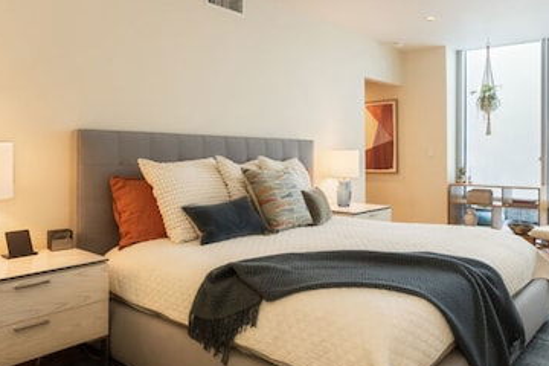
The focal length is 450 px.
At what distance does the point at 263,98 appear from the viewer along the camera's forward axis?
14.1 feet

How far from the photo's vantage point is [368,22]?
4.86 metres

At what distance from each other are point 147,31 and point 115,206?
1.29 m

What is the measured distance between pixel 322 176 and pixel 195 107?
1761mm

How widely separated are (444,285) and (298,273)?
650 mm

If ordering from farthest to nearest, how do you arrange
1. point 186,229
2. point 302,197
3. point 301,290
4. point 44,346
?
1. point 302,197
2. point 186,229
3. point 44,346
4. point 301,290

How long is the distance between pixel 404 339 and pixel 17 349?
189 centimetres

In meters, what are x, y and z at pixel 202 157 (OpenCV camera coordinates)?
(-0.54, -0.21, 3.70)

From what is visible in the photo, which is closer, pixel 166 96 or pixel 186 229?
pixel 186 229

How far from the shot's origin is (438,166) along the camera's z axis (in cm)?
589

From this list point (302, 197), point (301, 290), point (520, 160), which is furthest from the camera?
point (520, 160)

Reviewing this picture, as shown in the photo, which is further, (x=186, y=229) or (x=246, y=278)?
(x=186, y=229)

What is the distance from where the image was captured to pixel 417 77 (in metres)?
6.05

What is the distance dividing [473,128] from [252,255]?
472cm

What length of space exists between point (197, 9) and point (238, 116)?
0.94m

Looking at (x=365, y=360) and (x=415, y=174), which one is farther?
(x=415, y=174)

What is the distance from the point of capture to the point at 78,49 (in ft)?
10.3

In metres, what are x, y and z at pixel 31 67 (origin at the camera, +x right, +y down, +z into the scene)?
(-1.43, -0.71, 2.98)

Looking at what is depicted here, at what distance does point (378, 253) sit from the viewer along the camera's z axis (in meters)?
2.25

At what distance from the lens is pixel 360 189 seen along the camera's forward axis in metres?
5.52

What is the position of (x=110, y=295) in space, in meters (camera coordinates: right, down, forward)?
(-0.92, 0.64, 2.89)

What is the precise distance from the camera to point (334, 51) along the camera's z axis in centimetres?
502

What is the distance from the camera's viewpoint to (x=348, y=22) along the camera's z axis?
489 cm
